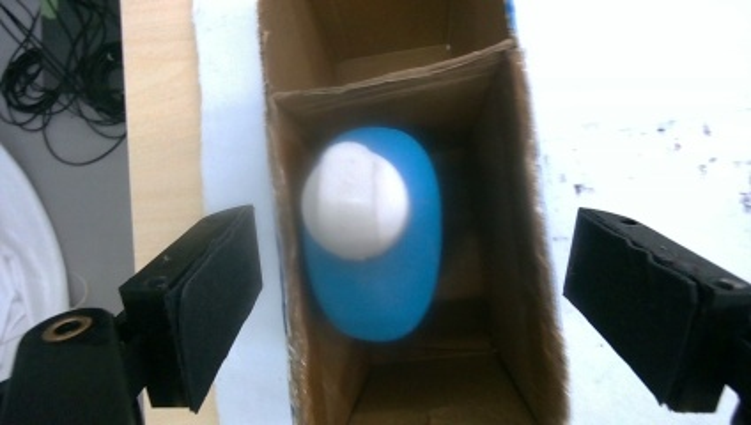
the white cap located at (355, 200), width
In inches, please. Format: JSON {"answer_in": 1.2}
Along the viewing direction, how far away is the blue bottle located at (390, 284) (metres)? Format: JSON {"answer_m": 0.134}
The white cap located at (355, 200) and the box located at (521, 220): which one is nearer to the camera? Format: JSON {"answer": "white cap"}
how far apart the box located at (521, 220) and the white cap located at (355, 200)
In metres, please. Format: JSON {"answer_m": 0.077}
